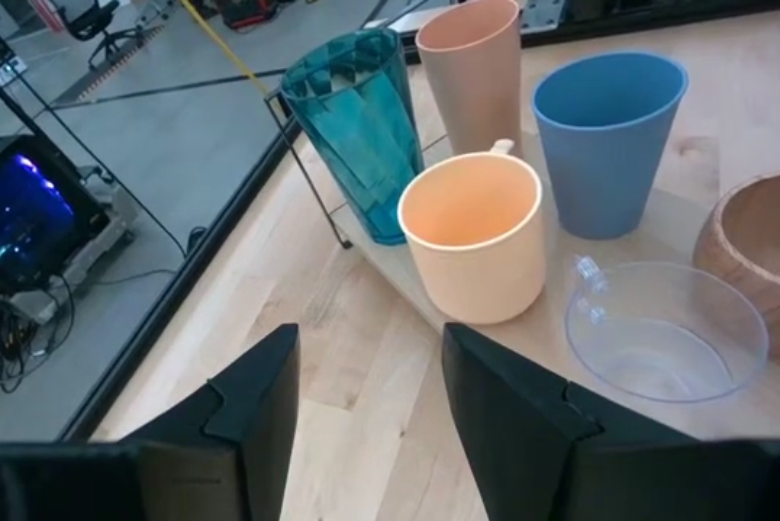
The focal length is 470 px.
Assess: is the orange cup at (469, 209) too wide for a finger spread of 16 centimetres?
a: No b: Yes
a
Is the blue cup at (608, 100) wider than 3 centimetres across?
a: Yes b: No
a
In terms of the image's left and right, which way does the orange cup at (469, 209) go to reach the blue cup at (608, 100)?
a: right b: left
a
